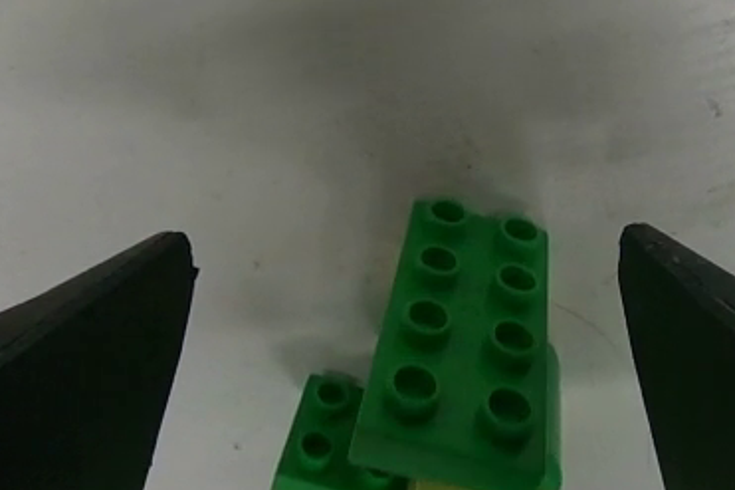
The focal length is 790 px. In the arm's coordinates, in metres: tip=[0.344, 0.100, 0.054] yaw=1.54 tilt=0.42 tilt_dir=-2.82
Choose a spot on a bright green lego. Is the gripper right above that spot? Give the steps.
Bright green lego: at (456, 409)
Going straight down, the gripper lands at: (427, 170)
Gap right in the image ≈ 0.013 m
Gap up in the image ≈ -0.015 m
Image right, in the arm's axes = (cos(yaw), sin(yaw)) = (cos(1.54), sin(1.54)) = (0.031, 1.000)
Image up, in the arm's axes = (-sin(yaw), cos(yaw)) = (-1.000, 0.031)
Move = gap right × image right + gap up × image up = 0.013 × (0.031, 1.000) + (-0.015) × (-1.000, 0.031) = (0.015, 0.013) m
Goal = tip + move = (0.344, 0.100) + (0.015, 0.013) = (0.359, 0.113) m
Length of the move = √(0.015² + 0.013²) = 0.01985 m
Lined up (within 0.02 m)? 0.01985 < 0.02, so yes
